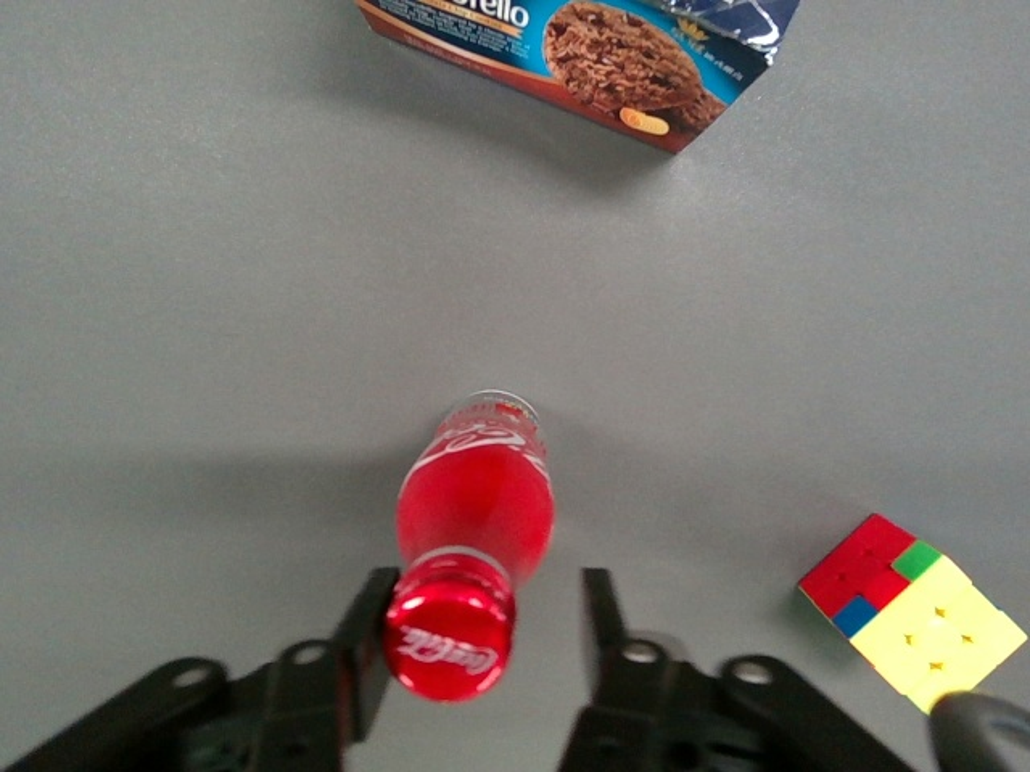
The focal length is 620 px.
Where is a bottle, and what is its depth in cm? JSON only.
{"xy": [473, 531], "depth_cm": 15.1}
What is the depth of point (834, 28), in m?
0.282
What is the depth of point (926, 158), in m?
0.290
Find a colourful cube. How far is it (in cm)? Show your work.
Pixel: (911, 608)
Edges: (865, 658), (957, 566)
Size in pixels = √((957 − 865)² + (658 − 566)²) = 130 px
Real size ≈ 5.6 cm
Distance = focal length × real size ÷ size in pixels = 620 × 5.6 ÷ 130 = 26.7 cm
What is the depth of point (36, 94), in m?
0.285
